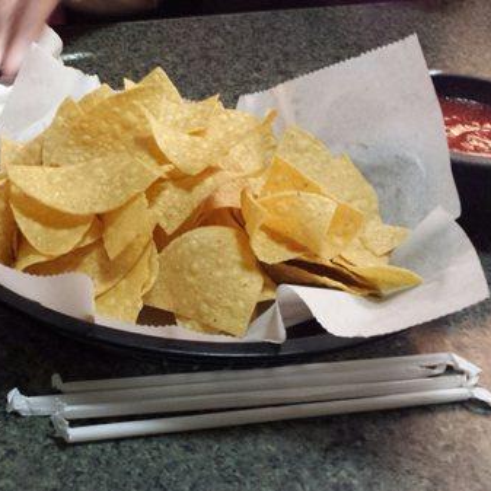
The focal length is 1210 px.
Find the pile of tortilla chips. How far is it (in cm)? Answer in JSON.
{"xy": [181, 209], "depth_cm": 58.9}
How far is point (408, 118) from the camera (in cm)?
64.9
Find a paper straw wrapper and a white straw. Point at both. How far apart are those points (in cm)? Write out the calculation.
Paper straw wrapper: pixel (244, 383), depth ≈ 54.0 cm
White straw: pixel (267, 414), depth ≈ 53.5 cm
Difference across the image ≈ 1.6 cm
Depth difference = 54.0 - 53.5 = 0.5 cm
Straight-line distance = √(difference across the image² + depth difference²) = √(1.6² + 0.5²) = 1.7 cm
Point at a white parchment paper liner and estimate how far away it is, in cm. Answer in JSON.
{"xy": [343, 120], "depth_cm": 67.4}
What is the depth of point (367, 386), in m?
0.546
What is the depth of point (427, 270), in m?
0.581
